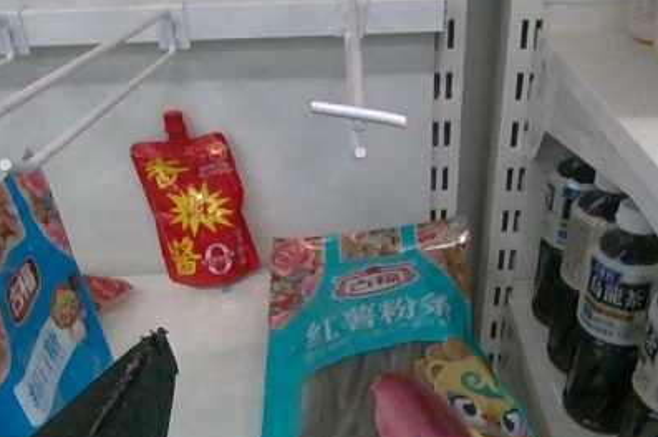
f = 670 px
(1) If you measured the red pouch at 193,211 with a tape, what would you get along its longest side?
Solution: 6.9 in
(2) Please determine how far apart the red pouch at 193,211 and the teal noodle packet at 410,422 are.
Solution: 12.2 in
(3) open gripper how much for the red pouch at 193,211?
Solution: 3.6 in
